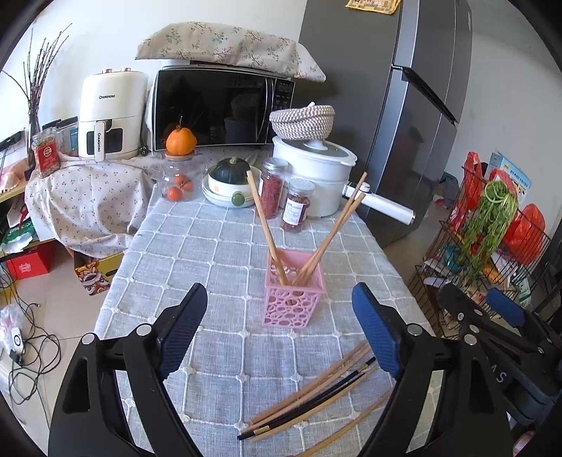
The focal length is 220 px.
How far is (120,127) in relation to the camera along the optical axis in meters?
0.467

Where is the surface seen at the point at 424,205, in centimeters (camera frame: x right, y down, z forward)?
(89.3, -15.2, 113.1)

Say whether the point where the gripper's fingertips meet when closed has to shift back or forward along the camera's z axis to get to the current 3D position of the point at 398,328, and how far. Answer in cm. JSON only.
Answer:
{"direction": "back", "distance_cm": 5.6}

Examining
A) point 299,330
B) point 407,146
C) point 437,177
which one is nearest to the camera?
point 299,330

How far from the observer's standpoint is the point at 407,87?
474mm

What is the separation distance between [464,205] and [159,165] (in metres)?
0.926

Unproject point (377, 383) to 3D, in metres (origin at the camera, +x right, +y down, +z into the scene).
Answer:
(0.145, 0.229, 0.240)

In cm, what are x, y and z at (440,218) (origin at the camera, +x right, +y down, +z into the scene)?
(161.7, -11.9, 175.9)

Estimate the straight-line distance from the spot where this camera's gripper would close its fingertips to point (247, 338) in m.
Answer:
0.209

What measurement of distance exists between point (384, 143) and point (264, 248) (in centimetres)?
51.3

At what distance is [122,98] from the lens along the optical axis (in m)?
0.423

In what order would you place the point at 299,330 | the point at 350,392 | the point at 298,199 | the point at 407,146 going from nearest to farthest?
the point at 350,392
the point at 299,330
the point at 298,199
the point at 407,146

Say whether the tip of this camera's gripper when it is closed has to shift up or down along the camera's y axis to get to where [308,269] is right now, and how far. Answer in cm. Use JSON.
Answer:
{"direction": "down", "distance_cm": 2.4}

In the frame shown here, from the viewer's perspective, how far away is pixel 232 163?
55.4 centimetres

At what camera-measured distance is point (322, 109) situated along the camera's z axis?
1.570ft

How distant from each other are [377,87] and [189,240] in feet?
2.411

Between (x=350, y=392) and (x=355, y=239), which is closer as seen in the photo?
(x=350, y=392)

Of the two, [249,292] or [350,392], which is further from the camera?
[249,292]

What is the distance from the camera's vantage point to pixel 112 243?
0.567 meters

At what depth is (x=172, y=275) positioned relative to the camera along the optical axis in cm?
35.5

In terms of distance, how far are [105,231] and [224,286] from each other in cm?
51.6

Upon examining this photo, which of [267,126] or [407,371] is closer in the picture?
[407,371]

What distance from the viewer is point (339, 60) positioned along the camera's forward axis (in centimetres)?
63.8

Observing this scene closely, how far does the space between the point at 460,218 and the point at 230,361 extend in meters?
0.666

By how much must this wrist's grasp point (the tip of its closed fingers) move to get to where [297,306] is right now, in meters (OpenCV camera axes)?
(0.023, 0.070, 0.152)

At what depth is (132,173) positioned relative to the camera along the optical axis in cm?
52.5

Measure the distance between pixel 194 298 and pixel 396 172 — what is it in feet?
2.630
